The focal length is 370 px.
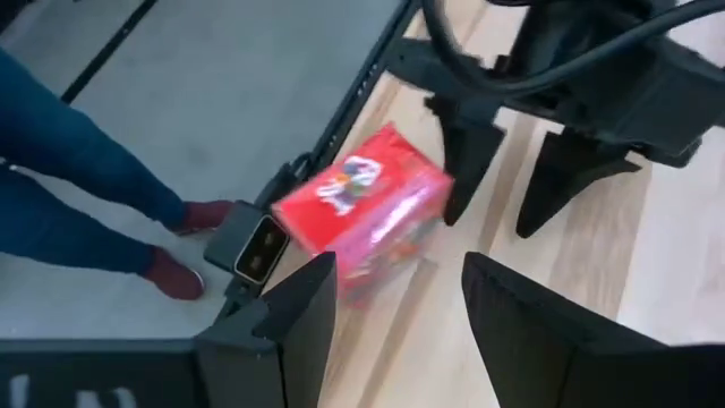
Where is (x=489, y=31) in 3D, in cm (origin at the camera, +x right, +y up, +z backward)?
(12.0, 16.8, -35.2)

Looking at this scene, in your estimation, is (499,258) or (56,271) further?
(56,271)

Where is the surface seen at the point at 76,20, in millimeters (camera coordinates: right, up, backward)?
(-1221, 773, -1523)

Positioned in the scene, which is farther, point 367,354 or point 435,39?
point 367,354

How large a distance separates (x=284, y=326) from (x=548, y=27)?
0.183 m

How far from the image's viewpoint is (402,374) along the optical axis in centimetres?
24.1

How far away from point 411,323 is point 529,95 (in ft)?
0.532

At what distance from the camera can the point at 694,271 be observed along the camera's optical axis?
0.808 feet

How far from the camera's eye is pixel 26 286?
112.5 centimetres

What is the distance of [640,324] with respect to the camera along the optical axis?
23.7cm

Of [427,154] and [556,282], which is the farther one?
[427,154]

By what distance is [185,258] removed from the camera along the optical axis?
1108mm

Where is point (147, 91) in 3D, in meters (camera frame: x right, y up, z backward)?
(-0.808, 0.419, -1.341)

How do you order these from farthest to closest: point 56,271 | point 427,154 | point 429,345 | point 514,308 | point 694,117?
point 56,271 > point 427,154 > point 429,345 > point 694,117 > point 514,308

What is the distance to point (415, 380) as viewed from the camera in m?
0.239

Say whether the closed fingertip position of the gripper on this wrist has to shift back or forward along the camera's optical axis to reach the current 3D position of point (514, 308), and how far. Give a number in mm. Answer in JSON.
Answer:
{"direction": "back", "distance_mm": 34}

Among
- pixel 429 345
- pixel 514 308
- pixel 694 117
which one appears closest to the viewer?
pixel 514 308

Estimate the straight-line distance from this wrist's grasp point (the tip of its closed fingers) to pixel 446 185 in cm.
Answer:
8.1

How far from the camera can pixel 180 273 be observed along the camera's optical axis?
40.32 inches

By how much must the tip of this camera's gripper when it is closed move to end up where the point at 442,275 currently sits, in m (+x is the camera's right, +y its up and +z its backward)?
(0.044, -0.033, -0.155)

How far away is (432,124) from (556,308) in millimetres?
264

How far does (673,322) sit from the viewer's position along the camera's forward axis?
0.773 feet

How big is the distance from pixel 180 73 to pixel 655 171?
1491 millimetres

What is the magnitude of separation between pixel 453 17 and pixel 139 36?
157.1 cm

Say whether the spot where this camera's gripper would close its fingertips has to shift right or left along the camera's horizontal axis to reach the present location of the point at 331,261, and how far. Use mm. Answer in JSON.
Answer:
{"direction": "left", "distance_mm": 20}

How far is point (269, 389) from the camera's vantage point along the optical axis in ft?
0.168

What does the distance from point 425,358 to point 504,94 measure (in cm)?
17.3
